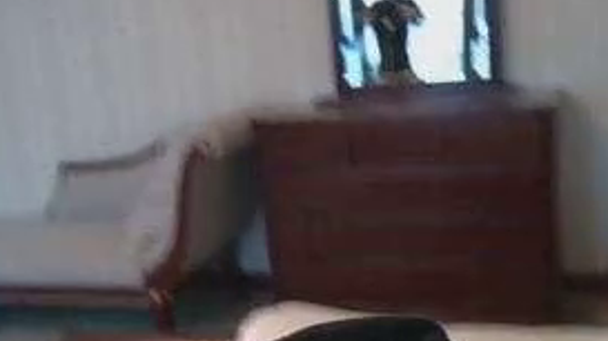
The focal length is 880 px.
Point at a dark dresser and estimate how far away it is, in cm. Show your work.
Position in the image: (410, 201)
Edge pixels: (266, 205), (555, 205)
Size in pixels = 555 - 266 = 289 px
Real size ≈ 110.9 cm
Distance from the camera = focal length × real size / size in pixels = 880 × 110.9 / 289 = 337.7 cm
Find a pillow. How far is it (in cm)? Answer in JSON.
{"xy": [99, 190], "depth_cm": 400.3}
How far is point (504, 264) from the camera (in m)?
3.249
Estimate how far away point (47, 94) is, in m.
4.097
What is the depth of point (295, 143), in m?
3.347
